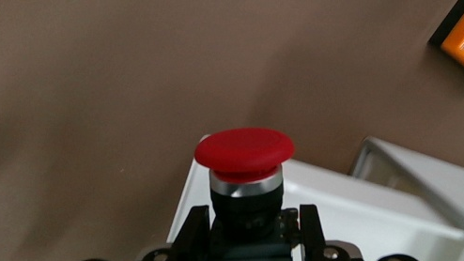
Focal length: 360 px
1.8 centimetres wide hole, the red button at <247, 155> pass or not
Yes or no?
No
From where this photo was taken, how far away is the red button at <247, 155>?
I'd estimate 13.4 centimetres.
